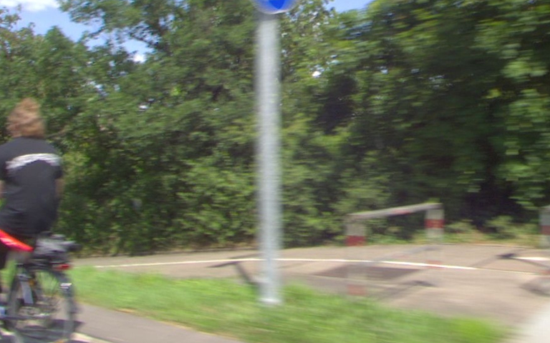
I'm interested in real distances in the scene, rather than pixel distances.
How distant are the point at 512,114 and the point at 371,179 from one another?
288 centimetres

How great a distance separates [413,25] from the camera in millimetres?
11057

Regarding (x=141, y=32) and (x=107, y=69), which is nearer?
(x=107, y=69)

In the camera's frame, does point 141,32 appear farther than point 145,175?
Yes

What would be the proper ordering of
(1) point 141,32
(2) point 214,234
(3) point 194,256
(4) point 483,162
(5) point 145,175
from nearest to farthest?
(4) point 483,162, (3) point 194,256, (2) point 214,234, (5) point 145,175, (1) point 141,32

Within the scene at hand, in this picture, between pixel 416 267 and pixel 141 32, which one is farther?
pixel 141 32

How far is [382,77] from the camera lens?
41.1 feet

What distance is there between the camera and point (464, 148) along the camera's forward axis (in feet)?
33.9

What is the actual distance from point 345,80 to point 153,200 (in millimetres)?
6597

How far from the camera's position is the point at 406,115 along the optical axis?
1113 centimetres

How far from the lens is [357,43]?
35.1 feet

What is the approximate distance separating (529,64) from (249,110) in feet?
22.9

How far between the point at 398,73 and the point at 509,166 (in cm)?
349

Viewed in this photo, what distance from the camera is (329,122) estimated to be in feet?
40.8

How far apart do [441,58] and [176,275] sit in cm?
524

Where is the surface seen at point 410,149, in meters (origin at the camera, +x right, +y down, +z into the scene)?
(2.49, -0.39, 11.06)

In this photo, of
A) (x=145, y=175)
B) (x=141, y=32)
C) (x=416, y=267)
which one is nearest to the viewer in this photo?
(x=416, y=267)

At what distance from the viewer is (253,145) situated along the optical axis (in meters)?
13.5

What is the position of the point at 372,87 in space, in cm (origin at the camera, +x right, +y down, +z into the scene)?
(178, -147, 1103)

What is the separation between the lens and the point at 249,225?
45.2 feet

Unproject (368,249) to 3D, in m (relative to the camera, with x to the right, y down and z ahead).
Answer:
(1.62, 1.30, 10.43)

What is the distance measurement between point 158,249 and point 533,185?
31.7 feet

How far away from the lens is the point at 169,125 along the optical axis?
14.8m
